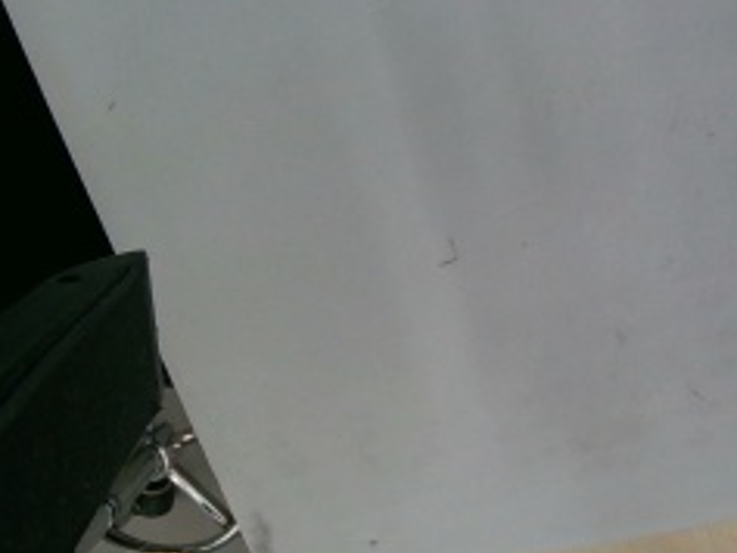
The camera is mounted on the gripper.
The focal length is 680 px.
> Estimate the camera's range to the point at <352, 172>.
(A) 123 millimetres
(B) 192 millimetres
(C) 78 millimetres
B
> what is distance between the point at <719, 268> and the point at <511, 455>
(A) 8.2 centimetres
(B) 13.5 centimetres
A
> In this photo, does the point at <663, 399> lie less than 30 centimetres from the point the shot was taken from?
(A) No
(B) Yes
B
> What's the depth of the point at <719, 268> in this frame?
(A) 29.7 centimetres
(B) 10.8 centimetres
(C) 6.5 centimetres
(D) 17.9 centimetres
D
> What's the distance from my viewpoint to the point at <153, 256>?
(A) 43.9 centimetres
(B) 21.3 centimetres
B
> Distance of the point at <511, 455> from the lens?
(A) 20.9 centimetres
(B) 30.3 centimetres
A
